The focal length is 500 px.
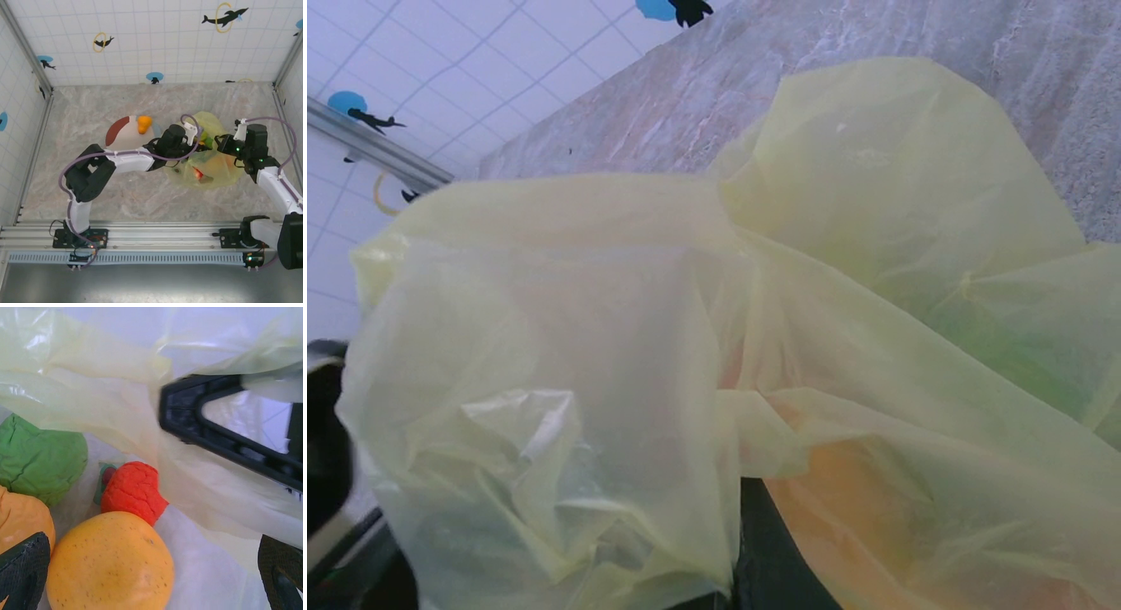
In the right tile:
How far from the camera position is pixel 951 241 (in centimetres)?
20.6

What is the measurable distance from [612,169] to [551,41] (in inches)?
8.11

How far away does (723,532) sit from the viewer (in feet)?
0.243

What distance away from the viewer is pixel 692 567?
0.072 m

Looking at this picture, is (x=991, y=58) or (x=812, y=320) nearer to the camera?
(x=812, y=320)

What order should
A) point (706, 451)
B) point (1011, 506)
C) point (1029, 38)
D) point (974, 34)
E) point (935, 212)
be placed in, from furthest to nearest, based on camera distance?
point (974, 34) → point (1029, 38) → point (935, 212) → point (1011, 506) → point (706, 451)

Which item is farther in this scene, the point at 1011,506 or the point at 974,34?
the point at 974,34

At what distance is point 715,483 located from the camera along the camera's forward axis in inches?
3.13

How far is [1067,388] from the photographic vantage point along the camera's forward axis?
18.1 centimetres

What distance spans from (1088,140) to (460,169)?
0.861 meters

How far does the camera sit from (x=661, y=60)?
0.508m

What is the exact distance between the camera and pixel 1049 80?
9.59 inches

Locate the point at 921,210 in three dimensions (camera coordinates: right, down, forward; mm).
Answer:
(85, -40, 208)

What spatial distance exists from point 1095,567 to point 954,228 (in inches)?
4.98

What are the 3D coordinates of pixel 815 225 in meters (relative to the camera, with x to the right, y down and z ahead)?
(0.042, -0.035, 0.215)

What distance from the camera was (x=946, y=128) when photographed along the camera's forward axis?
21.0cm

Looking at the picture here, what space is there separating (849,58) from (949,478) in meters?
0.288

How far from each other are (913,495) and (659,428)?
4.53 inches

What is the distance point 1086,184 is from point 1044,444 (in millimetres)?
124

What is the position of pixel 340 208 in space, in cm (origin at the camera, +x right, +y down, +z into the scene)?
(-56.8, -14.5, 73.9)

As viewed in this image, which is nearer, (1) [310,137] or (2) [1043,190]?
(2) [1043,190]

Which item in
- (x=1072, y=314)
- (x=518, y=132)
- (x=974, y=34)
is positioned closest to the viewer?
(x=1072, y=314)

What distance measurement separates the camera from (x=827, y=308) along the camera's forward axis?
171 millimetres
